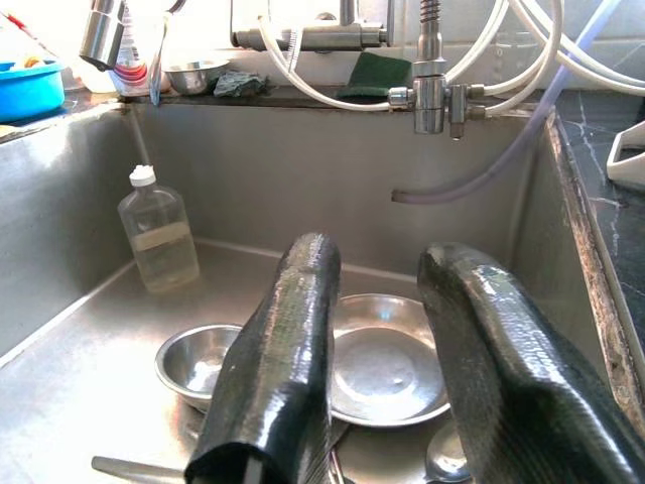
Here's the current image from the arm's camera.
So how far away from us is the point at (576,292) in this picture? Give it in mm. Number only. 178
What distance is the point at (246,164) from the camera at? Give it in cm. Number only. 54.3
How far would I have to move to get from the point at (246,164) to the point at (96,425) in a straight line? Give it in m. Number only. 0.342
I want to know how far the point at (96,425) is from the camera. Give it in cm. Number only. 38.3
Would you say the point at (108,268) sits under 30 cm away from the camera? No
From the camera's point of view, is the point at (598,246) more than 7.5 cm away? Yes
